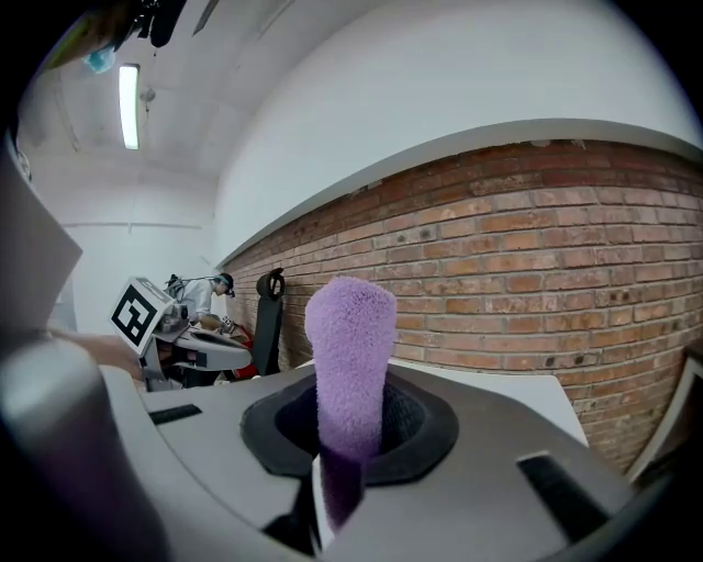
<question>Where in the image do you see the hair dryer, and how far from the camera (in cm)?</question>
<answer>This photo doesn't show any hair dryer.</answer>
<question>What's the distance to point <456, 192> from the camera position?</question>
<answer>44.3cm.</answer>
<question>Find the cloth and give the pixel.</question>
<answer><350, 358></answer>
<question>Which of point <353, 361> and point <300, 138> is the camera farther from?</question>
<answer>Point <300, 138>, by depth.</answer>
